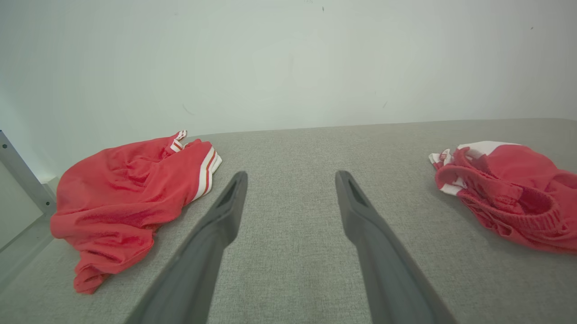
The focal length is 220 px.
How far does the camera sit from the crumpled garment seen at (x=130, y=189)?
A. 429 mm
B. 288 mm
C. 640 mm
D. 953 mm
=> B
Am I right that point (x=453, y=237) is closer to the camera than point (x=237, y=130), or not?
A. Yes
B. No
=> A
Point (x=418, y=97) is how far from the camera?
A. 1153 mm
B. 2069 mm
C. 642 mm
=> C
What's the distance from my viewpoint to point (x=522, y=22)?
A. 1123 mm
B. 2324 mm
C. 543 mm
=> C
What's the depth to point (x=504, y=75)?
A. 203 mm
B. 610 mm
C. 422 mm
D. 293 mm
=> B
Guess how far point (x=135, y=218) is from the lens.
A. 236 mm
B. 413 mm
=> A
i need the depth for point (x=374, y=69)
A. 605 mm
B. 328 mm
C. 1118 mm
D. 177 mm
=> A
